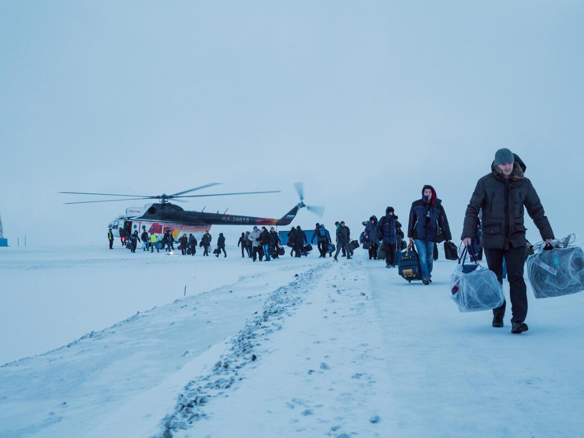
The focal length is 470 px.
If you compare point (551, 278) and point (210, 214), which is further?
point (210, 214)

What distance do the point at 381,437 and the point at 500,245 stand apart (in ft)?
9.70

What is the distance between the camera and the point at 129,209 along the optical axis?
124 ft

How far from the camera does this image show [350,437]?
2400 mm

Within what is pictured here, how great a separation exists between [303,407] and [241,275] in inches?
507

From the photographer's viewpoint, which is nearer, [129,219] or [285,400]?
[285,400]

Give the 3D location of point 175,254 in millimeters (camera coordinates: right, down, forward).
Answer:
(-7867, 2378, 31764)

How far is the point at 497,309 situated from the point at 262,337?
2.51 m

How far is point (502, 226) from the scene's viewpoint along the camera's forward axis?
185 inches

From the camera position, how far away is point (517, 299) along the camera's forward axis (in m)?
4.70

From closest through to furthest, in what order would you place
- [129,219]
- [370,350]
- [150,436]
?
[150,436] → [370,350] → [129,219]

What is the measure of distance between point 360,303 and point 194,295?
5.03 meters

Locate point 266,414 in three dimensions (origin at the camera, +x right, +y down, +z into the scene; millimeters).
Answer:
(-151, 1140, 2740)

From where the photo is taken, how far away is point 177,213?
1343 inches

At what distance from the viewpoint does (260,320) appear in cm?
595

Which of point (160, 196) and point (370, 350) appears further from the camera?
point (160, 196)

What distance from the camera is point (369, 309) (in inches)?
250

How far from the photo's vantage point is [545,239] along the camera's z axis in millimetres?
4857

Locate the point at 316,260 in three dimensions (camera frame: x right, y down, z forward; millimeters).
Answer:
(1199, 2009, 22985)

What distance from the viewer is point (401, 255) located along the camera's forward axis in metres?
9.65

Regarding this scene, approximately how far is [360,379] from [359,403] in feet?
1.58

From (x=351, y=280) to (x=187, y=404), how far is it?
783cm

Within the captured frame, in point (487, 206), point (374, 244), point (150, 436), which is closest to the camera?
point (150, 436)
